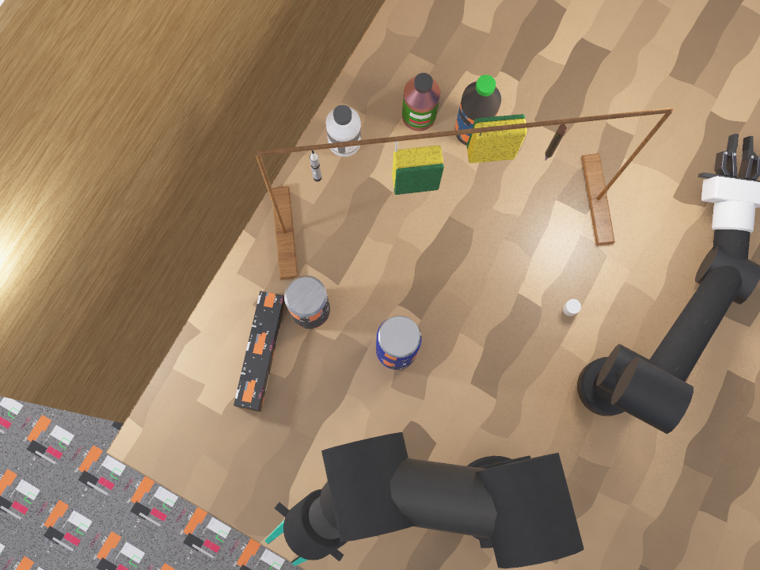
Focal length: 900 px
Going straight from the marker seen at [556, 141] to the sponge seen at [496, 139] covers 0.08 m.
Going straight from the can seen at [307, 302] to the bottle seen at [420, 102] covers 0.38 m.
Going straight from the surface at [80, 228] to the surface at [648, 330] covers 0.95 m.
